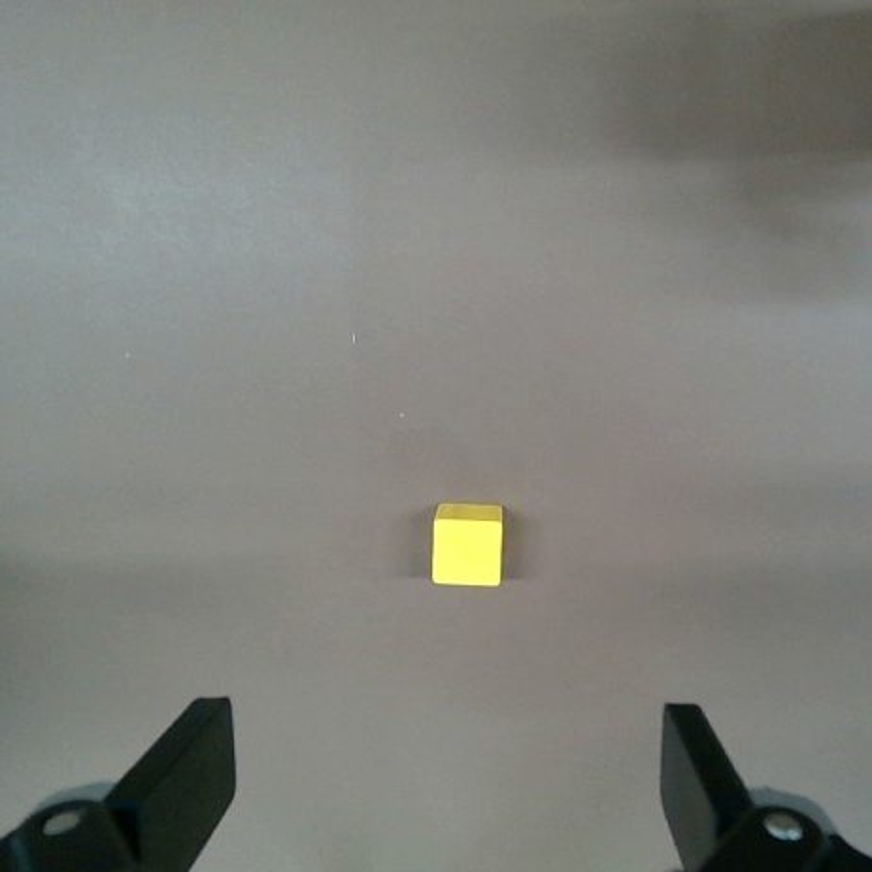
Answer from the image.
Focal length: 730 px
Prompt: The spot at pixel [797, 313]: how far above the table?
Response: 0.0 in

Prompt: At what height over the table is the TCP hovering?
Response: 16.1 in

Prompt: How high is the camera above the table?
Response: 21.9 in

